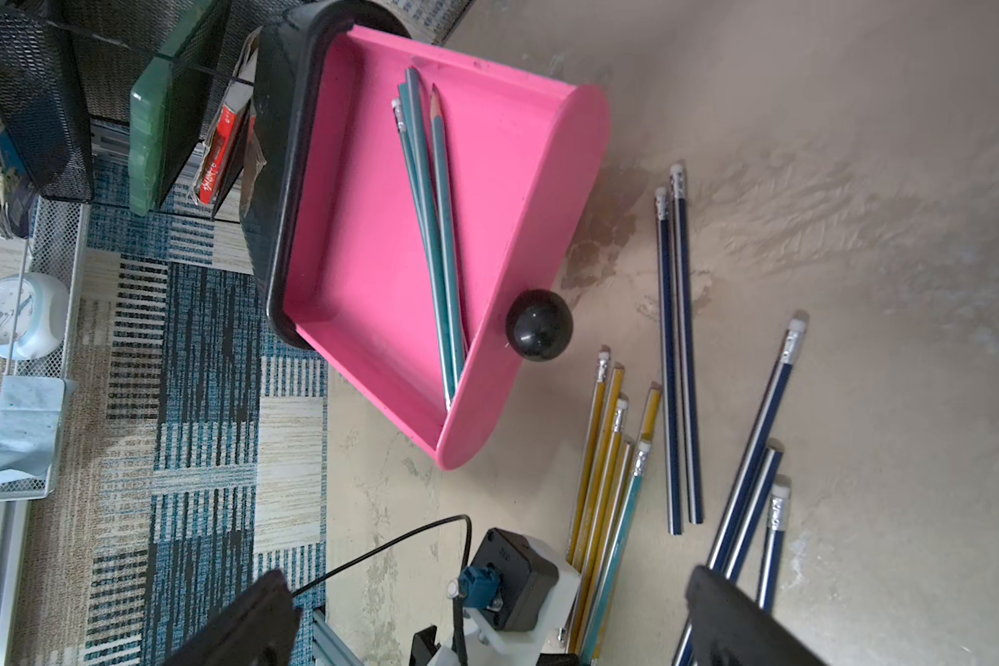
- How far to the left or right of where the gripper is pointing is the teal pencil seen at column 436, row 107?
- left: 3.1 centimetres
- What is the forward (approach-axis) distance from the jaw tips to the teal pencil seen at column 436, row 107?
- 19.9 centimetres
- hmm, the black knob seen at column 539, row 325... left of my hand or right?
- right
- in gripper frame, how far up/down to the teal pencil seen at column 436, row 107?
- up: 10.3 centimetres
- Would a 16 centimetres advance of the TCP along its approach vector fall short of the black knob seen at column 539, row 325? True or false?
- false
